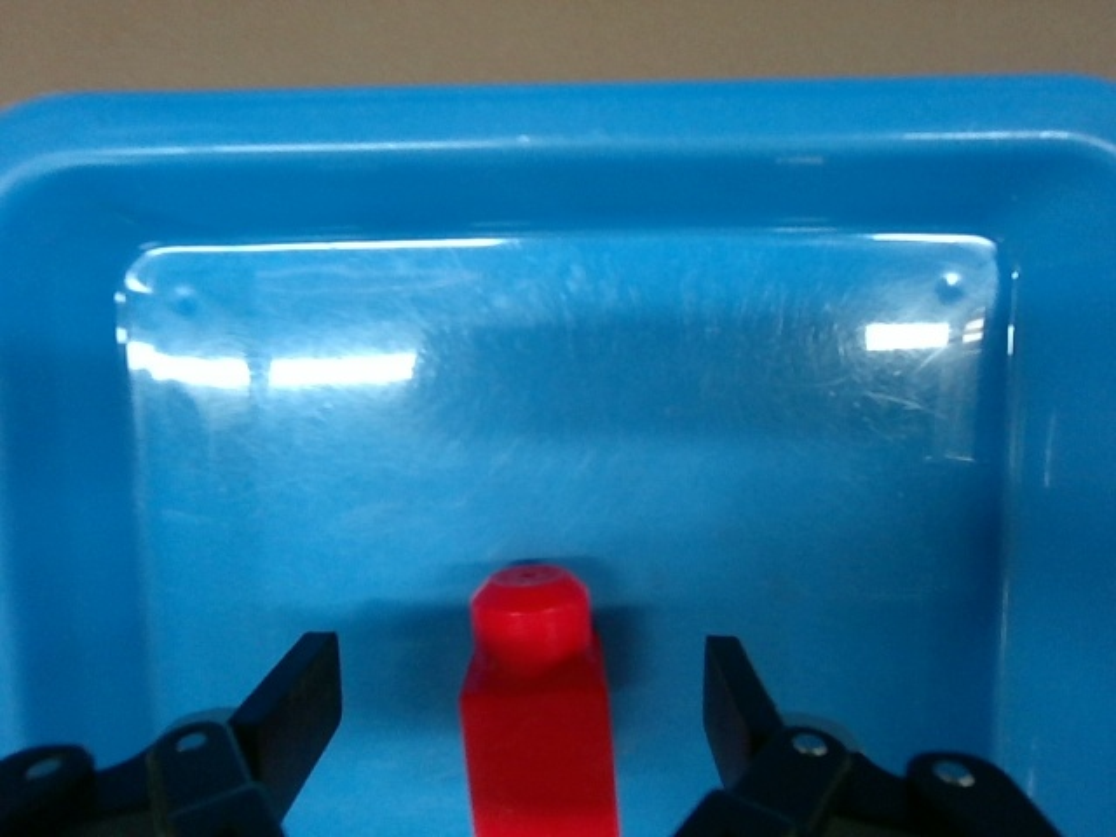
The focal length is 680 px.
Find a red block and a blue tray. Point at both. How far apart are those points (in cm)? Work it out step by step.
Red block: pixel (537, 696), depth ≈ 14.0 cm
Blue tray: pixel (70, 435), depth ≈ 15.1 cm
Offset across the image ≈ 11.9 cm
Depth offset = 15.1 - 14.0 = 1.1 cm
Straight-line distance = √(offset across the image² + depth offset²) = √(11.9² + 1.1²) = 12.0 cm
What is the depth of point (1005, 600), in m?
0.17
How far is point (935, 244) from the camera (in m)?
0.16
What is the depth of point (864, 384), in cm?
16.4
